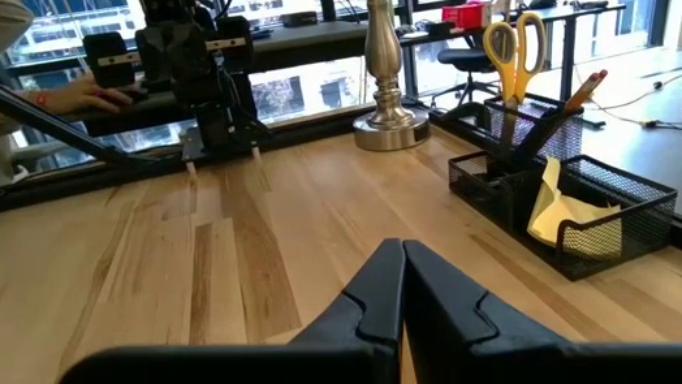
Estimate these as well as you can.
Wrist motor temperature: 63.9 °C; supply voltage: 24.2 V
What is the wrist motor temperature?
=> The wrist motor temperature is 63.9 °C.
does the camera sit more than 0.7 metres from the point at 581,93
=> nope
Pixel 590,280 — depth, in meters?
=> 0.33
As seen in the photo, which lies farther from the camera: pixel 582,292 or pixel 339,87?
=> pixel 339,87
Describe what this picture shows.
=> A black gripper reaches over a wooden tabletop with a black mesh desk organizer, a metallic lamp-like stand and some robot hardware near large windows.
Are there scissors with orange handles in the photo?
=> Yes, scissors with orange handles are standing in the organizer.
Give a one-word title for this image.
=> Workspace
